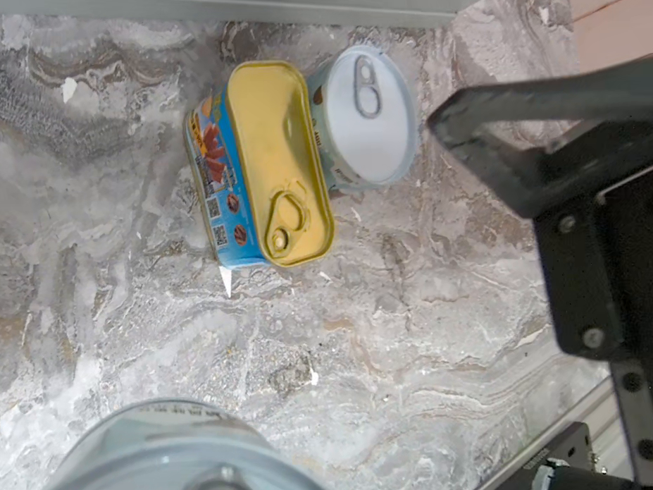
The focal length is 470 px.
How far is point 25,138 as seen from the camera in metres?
0.207

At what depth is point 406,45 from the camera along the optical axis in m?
0.439

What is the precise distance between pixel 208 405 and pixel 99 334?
0.257 feet

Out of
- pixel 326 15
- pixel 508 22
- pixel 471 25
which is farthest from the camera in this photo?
pixel 508 22

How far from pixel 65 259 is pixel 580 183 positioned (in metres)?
0.213

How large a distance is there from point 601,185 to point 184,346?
19.3 cm

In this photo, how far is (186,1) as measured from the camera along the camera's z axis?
0.263m

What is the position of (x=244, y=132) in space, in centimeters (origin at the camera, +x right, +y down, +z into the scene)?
(-4.3, -5.3, 24.5)

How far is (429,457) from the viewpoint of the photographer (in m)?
0.407

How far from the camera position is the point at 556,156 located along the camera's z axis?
0.195 metres

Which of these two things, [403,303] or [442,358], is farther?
[442,358]

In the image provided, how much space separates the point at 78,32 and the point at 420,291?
308mm

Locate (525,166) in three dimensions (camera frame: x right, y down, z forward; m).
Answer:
(0.064, -0.024, 0.192)

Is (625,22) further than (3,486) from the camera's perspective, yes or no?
Yes

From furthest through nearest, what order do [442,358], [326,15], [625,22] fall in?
[625,22] → [442,358] → [326,15]

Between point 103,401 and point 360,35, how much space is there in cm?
31.5

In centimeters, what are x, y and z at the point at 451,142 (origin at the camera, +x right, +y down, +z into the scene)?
(3.5, -2.8, 16.3)

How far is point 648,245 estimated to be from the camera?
18.8 centimetres

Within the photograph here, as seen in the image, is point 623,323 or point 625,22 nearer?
point 623,323

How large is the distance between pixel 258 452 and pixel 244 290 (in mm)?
221

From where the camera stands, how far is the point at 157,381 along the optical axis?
0.798ft

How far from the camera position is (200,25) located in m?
0.290

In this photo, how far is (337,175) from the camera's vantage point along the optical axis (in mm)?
287
